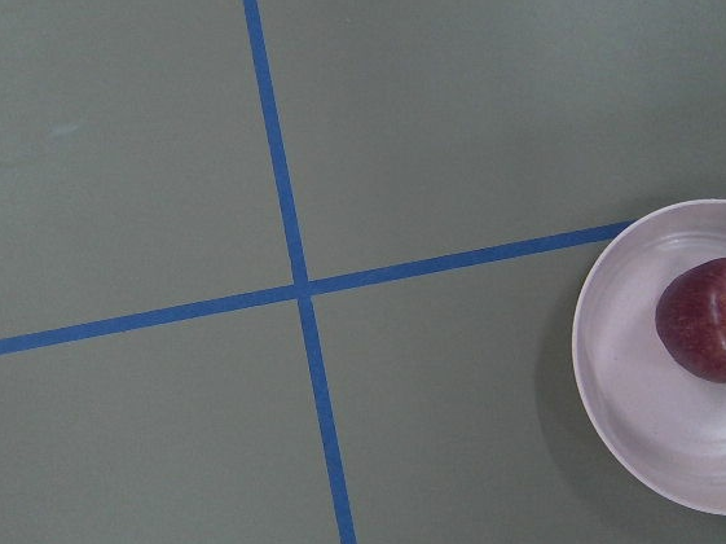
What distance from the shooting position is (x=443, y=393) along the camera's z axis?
1.328 feet

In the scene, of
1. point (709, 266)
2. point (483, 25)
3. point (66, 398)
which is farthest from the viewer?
point (483, 25)

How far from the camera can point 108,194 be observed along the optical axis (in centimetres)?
41.2

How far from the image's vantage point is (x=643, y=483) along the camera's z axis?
0.400 m

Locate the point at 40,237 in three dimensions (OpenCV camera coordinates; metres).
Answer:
(-0.221, -0.024, 0.407)

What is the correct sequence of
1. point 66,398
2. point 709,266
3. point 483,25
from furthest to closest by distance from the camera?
point 483,25 → point 66,398 → point 709,266

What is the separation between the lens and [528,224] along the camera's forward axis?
0.420 m

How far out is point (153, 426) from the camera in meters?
0.395

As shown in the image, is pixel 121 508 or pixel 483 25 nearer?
pixel 121 508

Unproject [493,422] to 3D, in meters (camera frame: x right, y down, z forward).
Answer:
(0.087, 0.101, 0.404)

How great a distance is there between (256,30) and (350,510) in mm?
339

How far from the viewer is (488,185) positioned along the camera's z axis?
0.422 metres

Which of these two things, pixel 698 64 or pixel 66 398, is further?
pixel 698 64

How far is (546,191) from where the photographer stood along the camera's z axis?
1.389 feet

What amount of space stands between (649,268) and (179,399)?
32.8 centimetres

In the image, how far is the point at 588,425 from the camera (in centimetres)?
40.6

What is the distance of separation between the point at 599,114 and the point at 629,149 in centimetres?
3.2

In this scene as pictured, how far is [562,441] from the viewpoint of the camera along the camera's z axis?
40.4cm

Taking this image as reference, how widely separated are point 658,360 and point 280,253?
26.4cm

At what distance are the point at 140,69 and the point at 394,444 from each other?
1.035 ft

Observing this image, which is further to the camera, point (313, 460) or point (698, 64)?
point (698, 64)

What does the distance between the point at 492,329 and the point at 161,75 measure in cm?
29.3

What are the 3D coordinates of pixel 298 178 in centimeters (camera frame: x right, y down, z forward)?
(-4.5, -6.6, 41.8)
